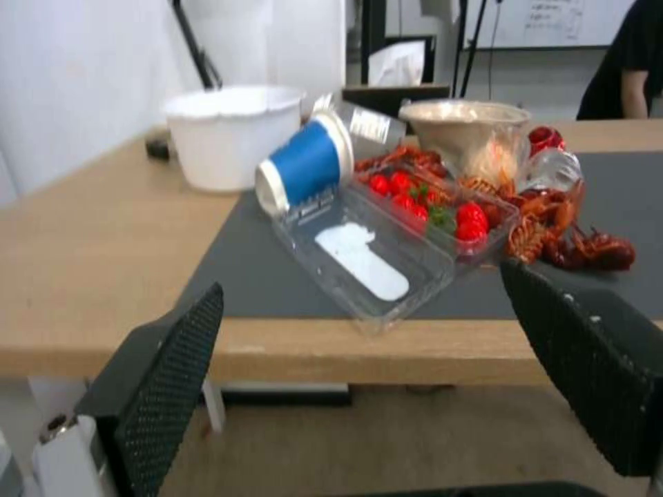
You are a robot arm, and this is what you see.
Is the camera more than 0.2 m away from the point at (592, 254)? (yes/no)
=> yes
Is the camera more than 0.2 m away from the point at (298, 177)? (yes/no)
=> yes
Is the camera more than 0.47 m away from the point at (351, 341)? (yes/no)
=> no
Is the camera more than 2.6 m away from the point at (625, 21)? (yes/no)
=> no
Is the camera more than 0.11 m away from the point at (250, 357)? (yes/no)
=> yes
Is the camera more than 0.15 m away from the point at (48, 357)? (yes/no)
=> yes
